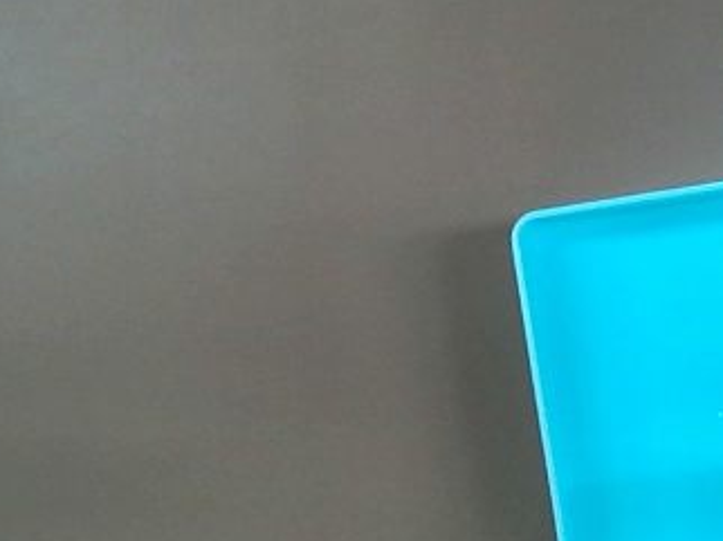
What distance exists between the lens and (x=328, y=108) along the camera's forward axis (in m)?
0.577

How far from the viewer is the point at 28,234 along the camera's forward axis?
612 mm

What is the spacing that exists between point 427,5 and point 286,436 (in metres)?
0.302

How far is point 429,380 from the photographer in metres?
0.585

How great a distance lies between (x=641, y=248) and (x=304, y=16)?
267mm

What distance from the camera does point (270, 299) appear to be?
1.949 feet

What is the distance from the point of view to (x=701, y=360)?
558mm

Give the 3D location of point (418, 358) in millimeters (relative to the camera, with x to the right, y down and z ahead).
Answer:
(39, 59, 584)

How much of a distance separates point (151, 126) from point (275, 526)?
28.3cm

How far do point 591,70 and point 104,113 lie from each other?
321 millimetres

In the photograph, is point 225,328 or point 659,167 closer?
point 659,167

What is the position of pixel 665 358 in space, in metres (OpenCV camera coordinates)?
(0.204, 0.059, 0.561)

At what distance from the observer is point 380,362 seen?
0.588 meters

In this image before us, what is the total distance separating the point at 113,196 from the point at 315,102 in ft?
0.489

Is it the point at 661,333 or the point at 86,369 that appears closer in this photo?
the point at 661,333

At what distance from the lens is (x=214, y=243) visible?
596 mm

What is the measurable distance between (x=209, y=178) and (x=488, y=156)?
184 millimetres

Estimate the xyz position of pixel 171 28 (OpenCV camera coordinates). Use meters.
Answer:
(-0.121, -0.158, 0.586)

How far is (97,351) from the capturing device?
2.013 feet

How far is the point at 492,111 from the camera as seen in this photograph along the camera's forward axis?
563 millimetres

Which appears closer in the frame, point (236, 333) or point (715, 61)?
point (715, 61)
